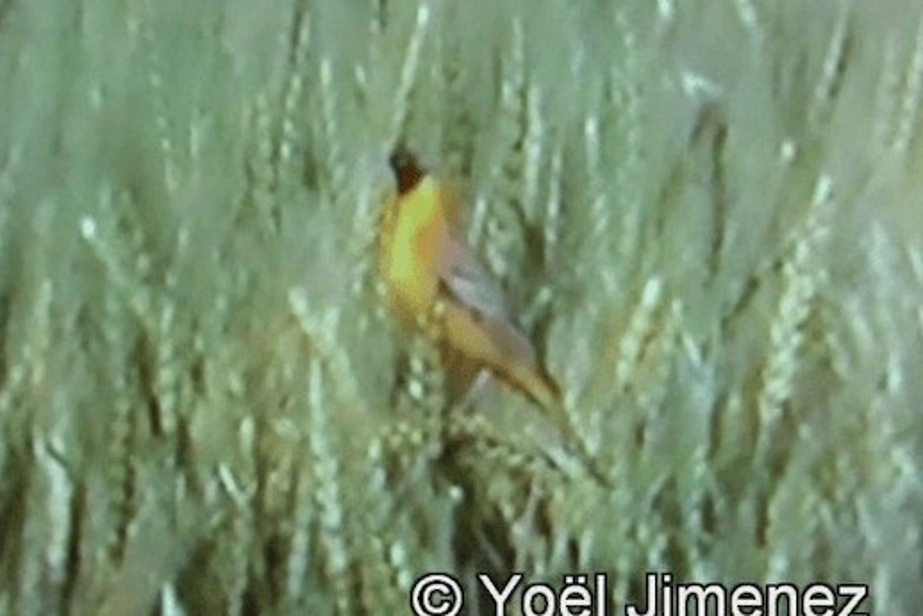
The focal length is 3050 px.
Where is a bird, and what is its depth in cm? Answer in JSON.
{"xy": [457, 293], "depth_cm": 133.1}
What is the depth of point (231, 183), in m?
1.338
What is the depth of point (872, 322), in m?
1.330
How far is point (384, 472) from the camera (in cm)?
132.5
